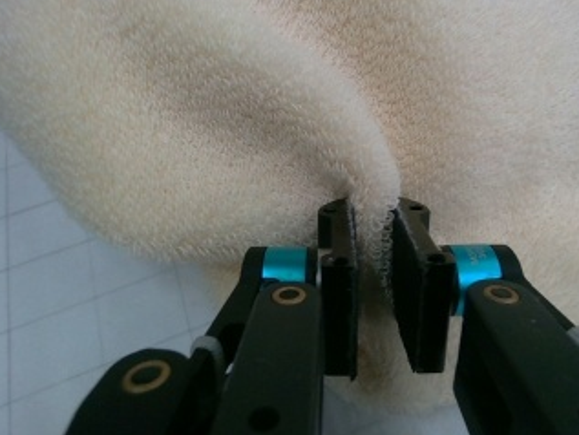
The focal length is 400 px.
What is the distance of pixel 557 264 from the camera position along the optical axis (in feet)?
0.375

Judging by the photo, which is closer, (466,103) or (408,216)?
(408,216)

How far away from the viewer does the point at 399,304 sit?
90 mm

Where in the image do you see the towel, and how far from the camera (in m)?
(307,117), 0.110 m

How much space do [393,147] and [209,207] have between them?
0.061m

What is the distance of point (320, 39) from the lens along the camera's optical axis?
13.4cm

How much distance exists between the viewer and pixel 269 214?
117mm

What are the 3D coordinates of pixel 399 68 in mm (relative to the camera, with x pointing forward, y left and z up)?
(130, -37, 50)

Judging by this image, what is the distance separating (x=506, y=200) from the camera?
123 millimetres

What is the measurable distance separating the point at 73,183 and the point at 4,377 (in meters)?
0.053

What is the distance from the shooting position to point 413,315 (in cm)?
8.0

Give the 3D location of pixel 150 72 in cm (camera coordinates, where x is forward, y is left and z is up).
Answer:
(11.6, 3.9, 4.1)

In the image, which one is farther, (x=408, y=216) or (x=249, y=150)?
(x=249, y=150)

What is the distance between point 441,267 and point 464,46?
0.092 m

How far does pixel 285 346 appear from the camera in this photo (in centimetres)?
5.8

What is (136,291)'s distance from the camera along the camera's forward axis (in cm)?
11.0

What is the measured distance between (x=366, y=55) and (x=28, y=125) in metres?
0.103
